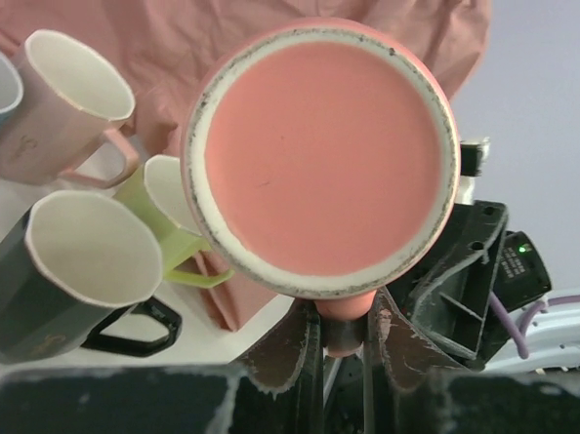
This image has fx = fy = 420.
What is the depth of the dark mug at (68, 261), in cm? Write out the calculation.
True span ~ 10.3 cm
Edge pixels: (64, 191), (73, 348)
Apparent span = sqrt((73 - 64)**2 + (348 - 191)**2) = 157 px
Depth = focal length * true span / apparent span = 420 * 10.3 / 157 = 27.6 cm
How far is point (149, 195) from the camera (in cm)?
31.4
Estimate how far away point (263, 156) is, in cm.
8.6
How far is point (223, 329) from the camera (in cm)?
45.7
